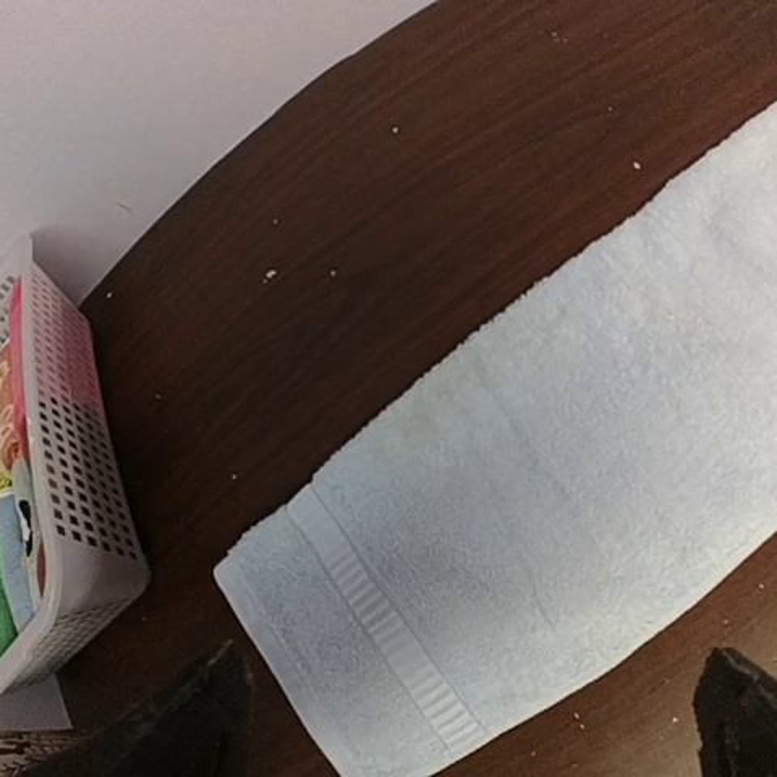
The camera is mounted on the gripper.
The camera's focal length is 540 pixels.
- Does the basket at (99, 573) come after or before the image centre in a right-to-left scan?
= after
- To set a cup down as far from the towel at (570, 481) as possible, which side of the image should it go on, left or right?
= left
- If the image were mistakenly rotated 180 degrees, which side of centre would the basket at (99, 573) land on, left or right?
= right
